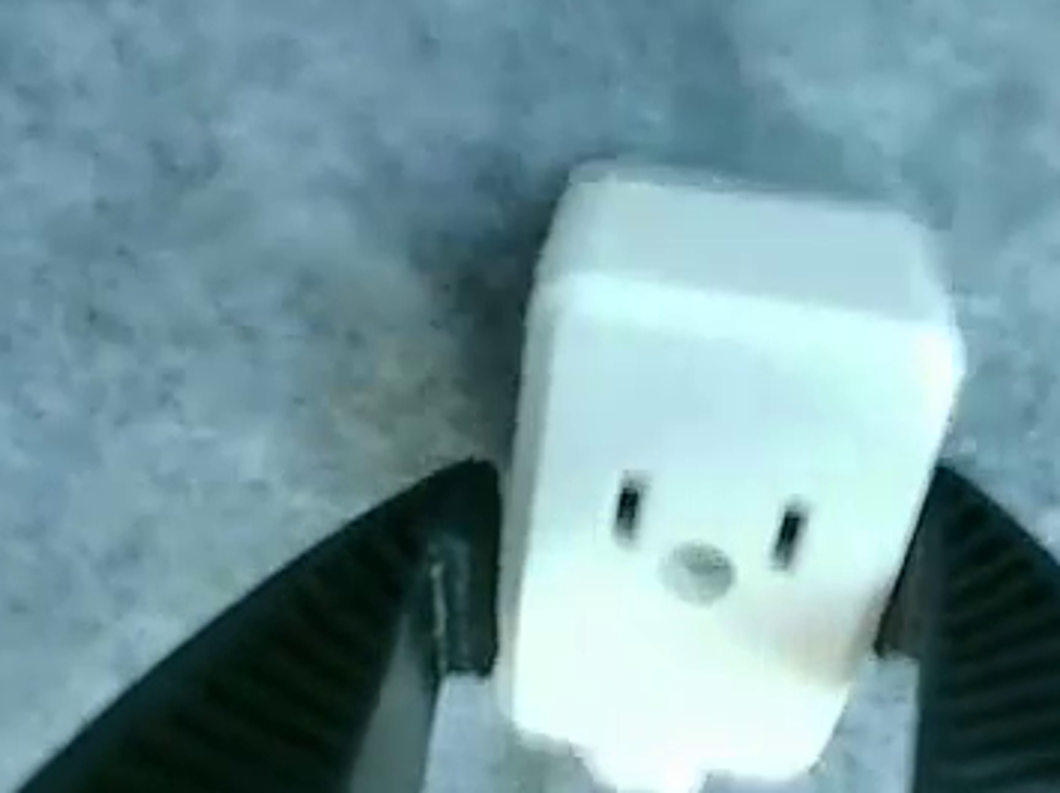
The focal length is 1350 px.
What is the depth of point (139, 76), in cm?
11.6
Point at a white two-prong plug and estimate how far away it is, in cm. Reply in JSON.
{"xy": [744, 351], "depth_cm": 10.4}
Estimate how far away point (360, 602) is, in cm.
10.4
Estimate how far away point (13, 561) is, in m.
0.145
